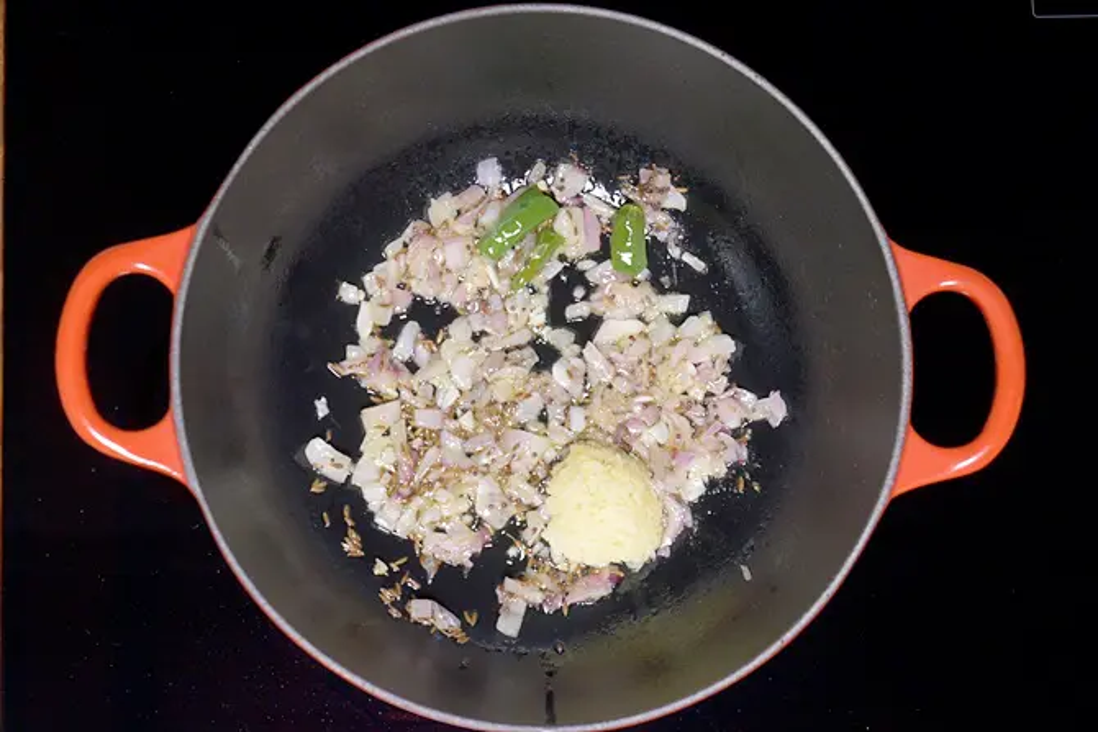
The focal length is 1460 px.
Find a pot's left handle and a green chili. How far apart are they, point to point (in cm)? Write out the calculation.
Pot's left handle: pixel (74, 351), depth: about 48.7 cm
Green chili: pixel (518, 221), depth: about 56.2 cm
Difference across the image: about 15.5 cm
Depth difference = 56.2 - 48.7 = 7.5 cm
Straight-line distance = sqrt(difference across the image^2 + depth difference^2) = sqrt(15.5^2 + 7.5^2) = 17.2 cm
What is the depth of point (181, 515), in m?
0.541
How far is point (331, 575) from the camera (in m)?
0.560
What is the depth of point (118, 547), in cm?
54.0
